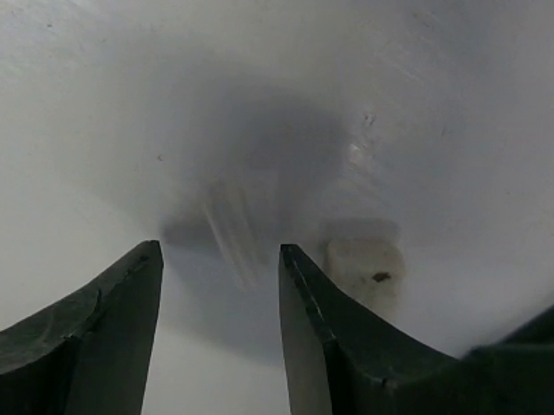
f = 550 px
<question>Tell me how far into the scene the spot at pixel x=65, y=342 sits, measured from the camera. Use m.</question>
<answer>0.078 m</answer>
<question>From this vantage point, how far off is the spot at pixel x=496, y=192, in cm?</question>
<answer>14.3 cm</answer>
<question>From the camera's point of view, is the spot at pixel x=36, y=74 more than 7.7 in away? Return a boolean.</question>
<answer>false</answer>
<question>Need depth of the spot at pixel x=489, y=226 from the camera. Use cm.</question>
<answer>15.0 cm</answer>
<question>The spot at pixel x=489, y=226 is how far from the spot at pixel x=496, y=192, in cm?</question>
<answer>1.2 cm</answer>
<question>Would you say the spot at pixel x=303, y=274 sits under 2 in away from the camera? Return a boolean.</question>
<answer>false</answer>
